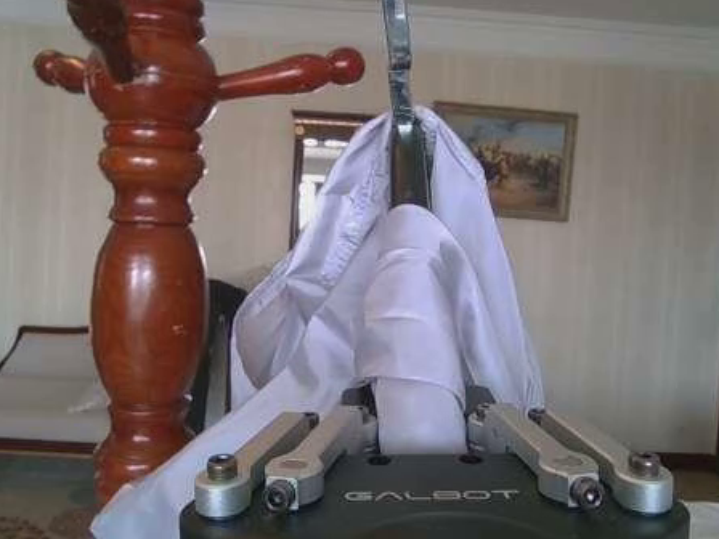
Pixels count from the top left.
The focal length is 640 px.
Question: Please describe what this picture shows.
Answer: The picture shows a robotic gripper labelled GALBOT in front of draped pale fabric, with a polished wooden coat stand to the left and a room with a framed painting on the wall behind.

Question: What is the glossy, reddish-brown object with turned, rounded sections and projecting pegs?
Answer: It is a wooden coat stand.

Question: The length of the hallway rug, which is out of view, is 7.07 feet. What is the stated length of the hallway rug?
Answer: 7.07 feet

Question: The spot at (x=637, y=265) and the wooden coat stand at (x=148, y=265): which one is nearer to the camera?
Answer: the wooden coat stand at (x=148, y=265)

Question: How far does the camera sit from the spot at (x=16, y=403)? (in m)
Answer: about 2.95 m

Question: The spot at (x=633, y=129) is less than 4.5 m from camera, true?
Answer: yes

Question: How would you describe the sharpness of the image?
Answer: The image is somewhat soft and lacks fine detail, particularly in the background.

